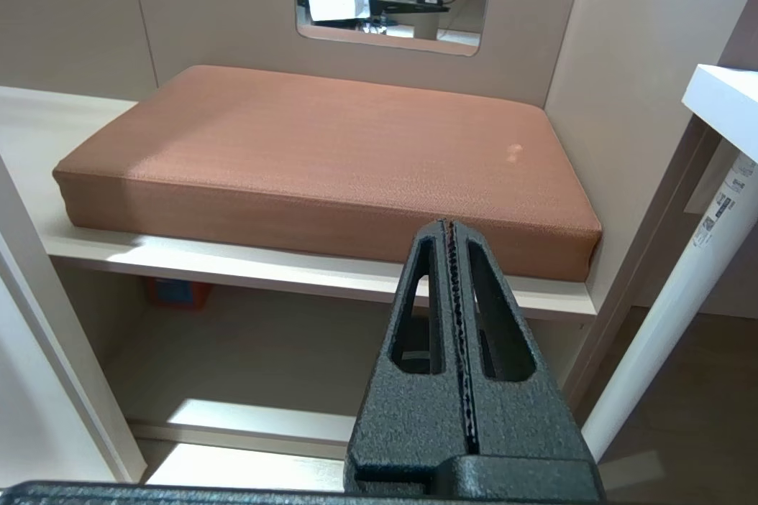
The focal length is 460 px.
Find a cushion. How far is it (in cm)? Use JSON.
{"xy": [327, 154], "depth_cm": 61.3}
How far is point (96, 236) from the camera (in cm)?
57.5
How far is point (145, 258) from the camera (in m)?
0.56
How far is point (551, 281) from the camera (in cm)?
59.6
